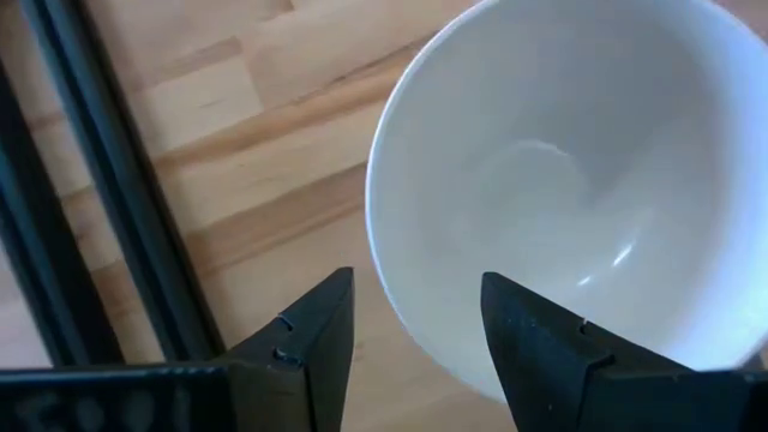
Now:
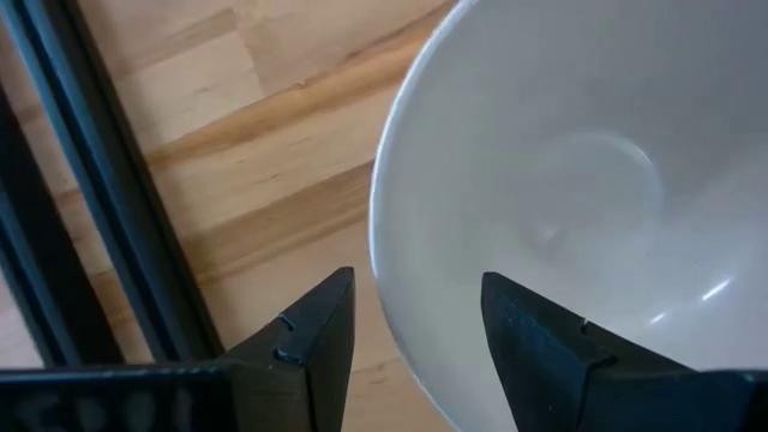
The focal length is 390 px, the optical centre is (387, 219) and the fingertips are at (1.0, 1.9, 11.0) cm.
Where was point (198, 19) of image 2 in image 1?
[206, 46]
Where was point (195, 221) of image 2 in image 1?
[196, 218]
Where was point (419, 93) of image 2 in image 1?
[402, 103]
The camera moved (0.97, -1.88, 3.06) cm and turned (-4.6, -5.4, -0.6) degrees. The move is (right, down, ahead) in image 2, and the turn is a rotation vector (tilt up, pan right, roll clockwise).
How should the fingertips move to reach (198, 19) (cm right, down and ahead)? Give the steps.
Same point in image 1: (206, 46)
Lens distortion: small
Corrected for the turn = (206, 46) rotated by (4.6, 5.4, 0.6) degrees = (245, 13)
Parallax in x = 245 - 198 = 47 px
Pixels from centre = 245 - 387 = -142 px
Depth = (focal length · move right - pixels from centre · move ahead) / parallax = (390 · 0.97 - (-142) · 3.06) / 47 = (378.3 - (-434.52)) / 47 = 812.82 / 47 = 17.3 cm
Right of the camera ≈ -8.5 cm
Down from the camera ≈ -9.0 cm
Offset = (right, down, depth) - fingertips = (-8.5, -9.0, 17.3) - (1.0, 1.9, 11.0) = (-9.5, -10.9, 6.3) cm
Is that point where the fingertips would close? no
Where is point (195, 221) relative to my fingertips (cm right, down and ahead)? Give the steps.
Same point in image 1: (196, 218)
Lens distortion: small
Corrected for the turn = (196, 218) rotated by (4.6, 5.4, 0.6) degrees = (239, 186)
Parallax in x = 239 - 195 = 44 px
Pixels from centre = 239 - 387 = -148 px
Depth = (focal length · move right - pixels from centre · move ahead) / parallax = (390 · 0.97 - (-148) · 3.06) / 44 = (378.3 - (-452.88)) / 44 = 831.18 / 44 = 18.9 cm
Right of the camera = (x - centre x) · depth / focal length = (195 - 387) · 18.9 / 390 = -9.3 cm
Down from the camera = (y - centre y) · depth / focal length = (221 - 219) · 18.9 / 390 = 0.1 cm
Offset = (right, down, depth) - fingertips = (-9.3, 0.1, 18.9) - (1.0, 1.9, 11.0) = (-10.3, -1.8, 7.9) cm
Is that point where the fingertips would close? no
